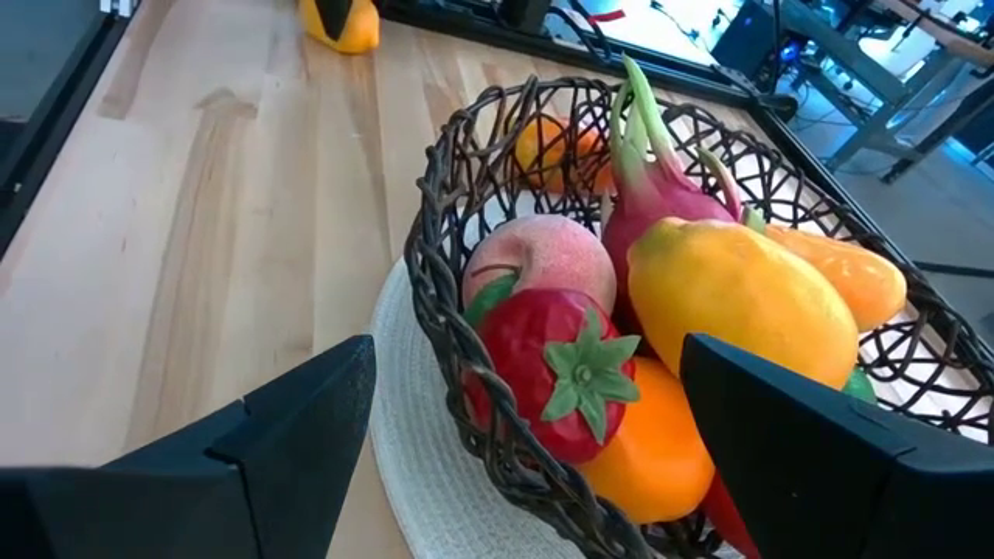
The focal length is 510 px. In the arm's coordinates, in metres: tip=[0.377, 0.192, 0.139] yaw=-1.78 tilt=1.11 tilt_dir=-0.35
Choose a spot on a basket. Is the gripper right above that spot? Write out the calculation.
Basket: pixel (525, 472)
Going straight down, the gripper lands at: (419, 545)
Gap right in the picture ≈ 0.021 m
Gap up in the picture ≈ 0.004 m
Picture right, in the arm's axes = (cos(yaw), sin(yaw)) = (cos(-1.78), sin(-1.78)) = (-0.208, -0.978)
Picture up, in the arm's axes = (-sin(yaw), cos(yaw)) = (0.978, -0.208)
Move = gap right × picture right + gap up × picture up = 0.021 × (-0.208, -0.978) + 0.004 × (0.978, -0.208) = (0.000, -0.021) m
Goal = tip + move = (0.377, 0.192) + (0.000, -0.021) = (0.377, 0.171) m
Length of the move = √(0.000² + (-0.021)²) = 0.021 m
Lined up (within 0.02 m)? 0.021 ≥ 0.02, so no
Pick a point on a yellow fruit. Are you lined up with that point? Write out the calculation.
Yellow fruit: pixel (719, 284)
Going straight down, the gripper lands at: (419, 545)
Gap right in the picture ≈ 0.095 m
Gap up in the picture ≈ 0.077 m
Picture right, in the arm's axes = (cos(yaw), sin(yaw)) = (cos(-1.78), sin(-1.78)) = (-0.208, -0.978)
Picture up, in the arm's axes = (-sin(yaw), cos(yaw)) = (0.978, -0.208)
Move = gap right × picture right + gap up × picture up = 0.095 × (-0.208, -0.978) + 0.077 × (0.978, -0.208) = (0.056, -0.109) m
Goal = tip + move = (0.377, 0.192) + (0.056, -0.109) = (0.433, 0.083) m
Length of the move = √(0.056² + (-0.109)²) = 0.123 m
Lined up (within 0.02 m)? 0.123 ≥ 0.02, so no
